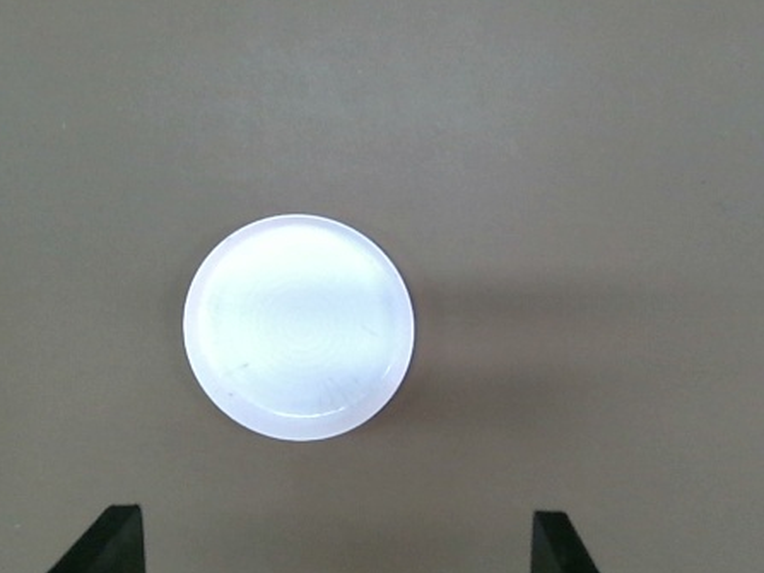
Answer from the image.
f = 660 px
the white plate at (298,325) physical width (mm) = 184
